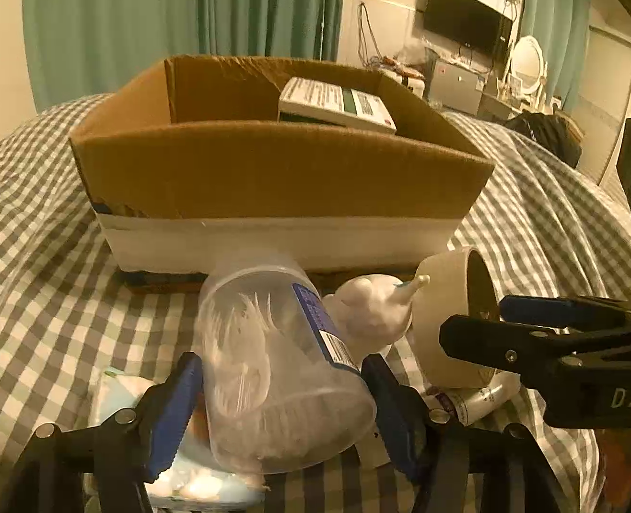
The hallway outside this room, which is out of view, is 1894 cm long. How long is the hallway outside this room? The hallway is 1894 cm long.
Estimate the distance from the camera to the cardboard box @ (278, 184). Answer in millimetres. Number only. 122
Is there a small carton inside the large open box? Yes, there is.
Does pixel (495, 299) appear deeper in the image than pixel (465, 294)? Yes
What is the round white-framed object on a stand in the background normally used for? Looking at your reflection.
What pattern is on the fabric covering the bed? The fabric has a checked pattern of dark and white squares.
